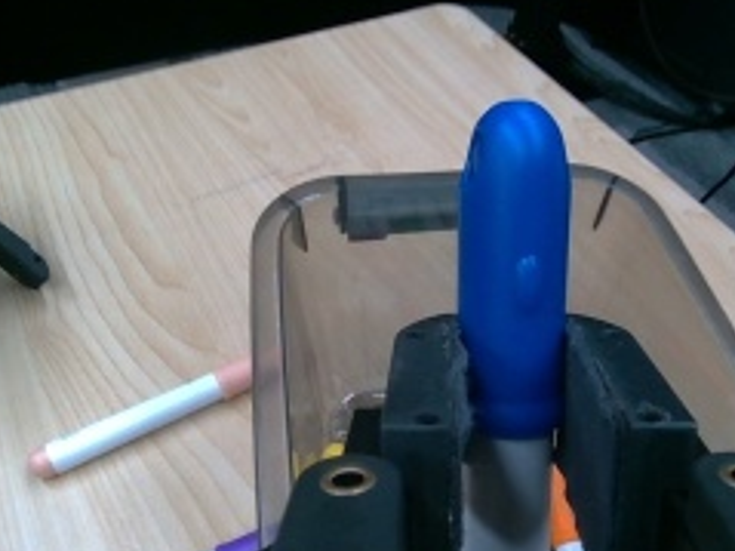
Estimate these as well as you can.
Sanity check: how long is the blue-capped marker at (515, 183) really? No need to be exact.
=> ~0.05 m
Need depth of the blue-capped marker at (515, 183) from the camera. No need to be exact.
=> ~0.09 m
